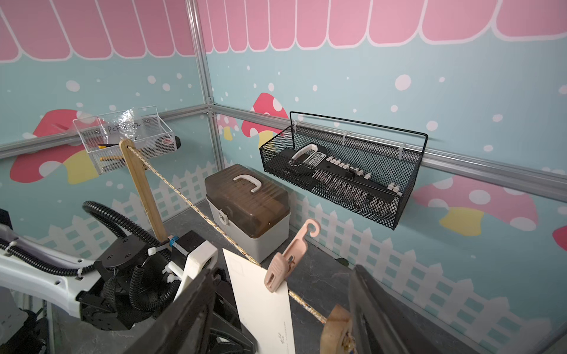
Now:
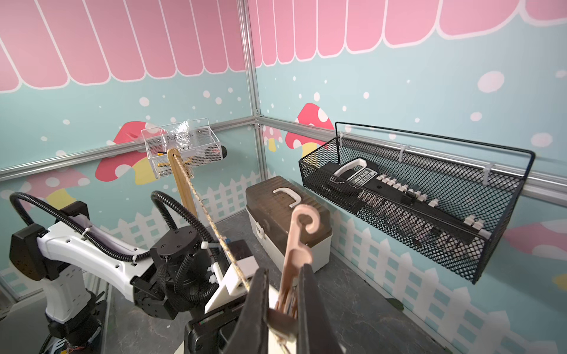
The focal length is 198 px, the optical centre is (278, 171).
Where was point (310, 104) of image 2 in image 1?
[265, 94]
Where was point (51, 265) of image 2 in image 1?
out of view
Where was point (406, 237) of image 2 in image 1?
[350, 204]
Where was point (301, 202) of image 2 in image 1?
[262, 186]
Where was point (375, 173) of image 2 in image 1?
[324, 156]
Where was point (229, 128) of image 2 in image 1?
[179, 117]
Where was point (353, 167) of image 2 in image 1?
[307, 151]
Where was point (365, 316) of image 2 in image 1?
[321, 275]
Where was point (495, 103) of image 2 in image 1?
[405, 99]
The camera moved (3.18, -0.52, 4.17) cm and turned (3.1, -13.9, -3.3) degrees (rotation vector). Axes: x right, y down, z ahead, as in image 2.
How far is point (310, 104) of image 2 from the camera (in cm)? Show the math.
Same point in image 1: (265, 94)
Lens distortion: small
Without the rotation = (265, 94) rotated by (-3.1, 13.9, 3.3) degrees = (317, 106)
Disparity in x = 317 − 310 = 7 px, too small to triangulate
Depth by eye ≈ 69.3 cm
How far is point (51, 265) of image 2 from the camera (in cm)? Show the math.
Same point in image 1: out of view, so can't triangulate
Depth by eye ≈ 38.7 cm
